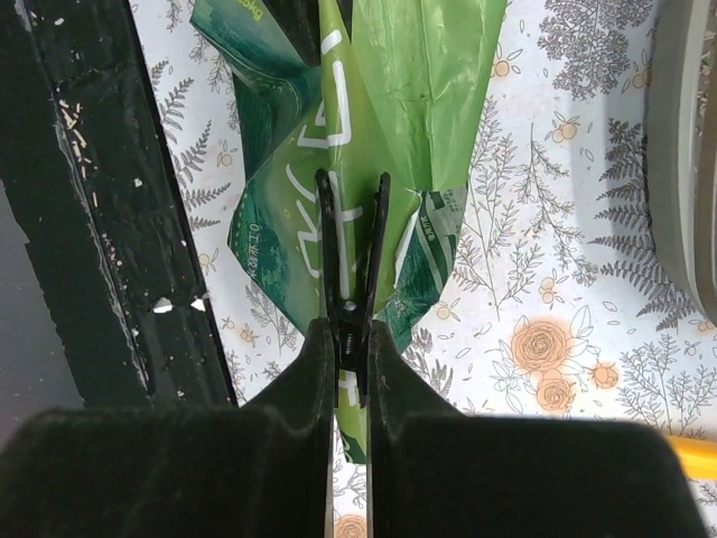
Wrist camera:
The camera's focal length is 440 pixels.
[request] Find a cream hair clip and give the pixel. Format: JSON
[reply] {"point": null}
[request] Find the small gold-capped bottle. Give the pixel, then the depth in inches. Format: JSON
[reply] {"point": null, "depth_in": null}
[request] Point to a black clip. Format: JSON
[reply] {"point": [378, 235]}
